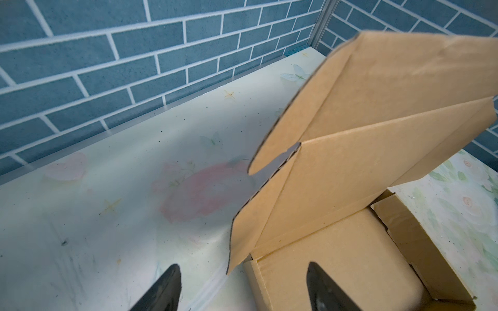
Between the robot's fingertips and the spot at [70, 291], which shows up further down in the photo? The spot at [70, 291] is further down in the photo.
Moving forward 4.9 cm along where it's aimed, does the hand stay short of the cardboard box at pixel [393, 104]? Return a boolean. False
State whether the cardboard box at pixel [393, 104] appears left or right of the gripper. That's right.
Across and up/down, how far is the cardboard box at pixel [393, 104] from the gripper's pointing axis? Move the gripper 8.1 cm right and 7.5 cm up.
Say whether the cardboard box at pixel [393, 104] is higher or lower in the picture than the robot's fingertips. In the picture, the cardboard box at pixel [393, 104] appears higher than the robot's fingertips.
